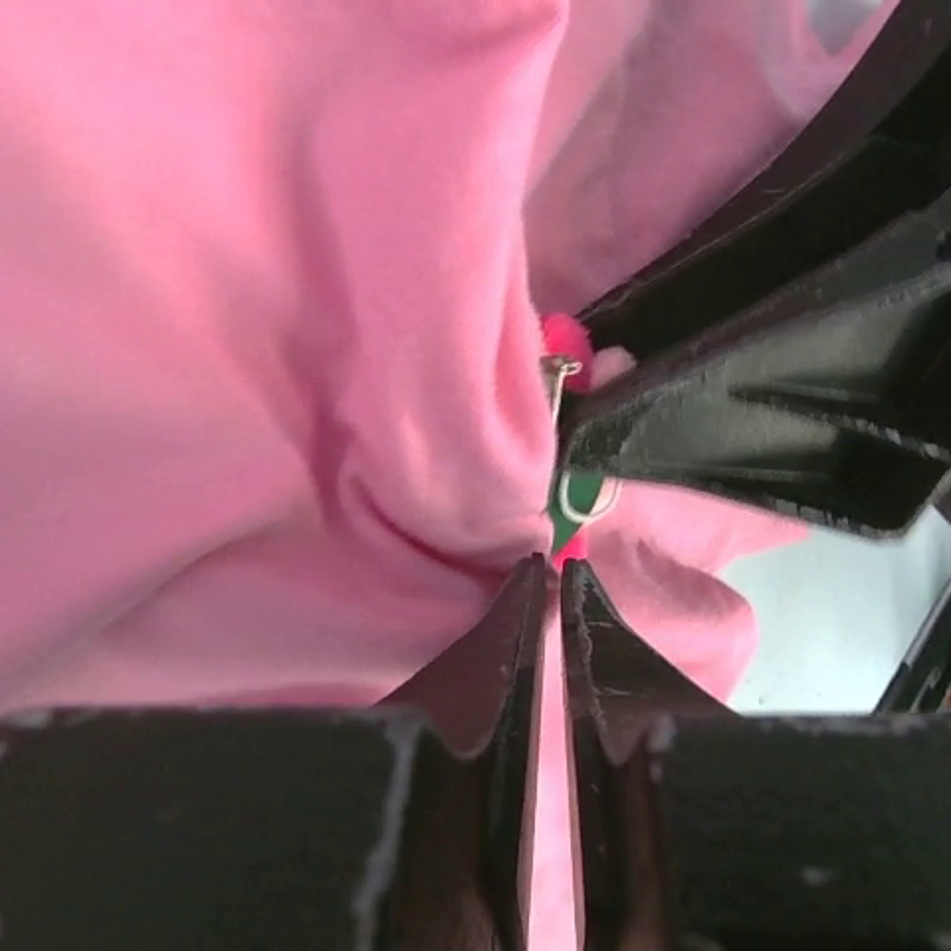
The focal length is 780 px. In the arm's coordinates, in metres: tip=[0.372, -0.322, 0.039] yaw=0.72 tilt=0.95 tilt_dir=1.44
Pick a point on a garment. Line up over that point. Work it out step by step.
Garment: pixel (246, 246)
Going straight down, the gripper lands at: (465, 539)
Error right in the image ≈ -0.042 m
Error up in the image ≈ 0.062 m
Image right, in the arm's axes = (cos(yaw), sin(yaw)) = (cos(0.72), sin(0.72)) = (0.752, 0.659)
Image up, in the arm's axes = (-sin(yaw), cos(yaw)) = (-0.659, 0.752)
Move = error right × image right + error up × image up = -0.042 × (0.752, 0.659) + 0.062 × (-0.659, 0.752) = (-0.072, 0.019) m
Target = tip + move = (0.372, -0.322) + (-0.072, 0.019) = (0.300, -0.303) m
Length of the move = √((-0.072)² + 0.019²) = 0.074 m
Already lined up (within 0.02 m)? 0.074 ≥ 0.02, so no
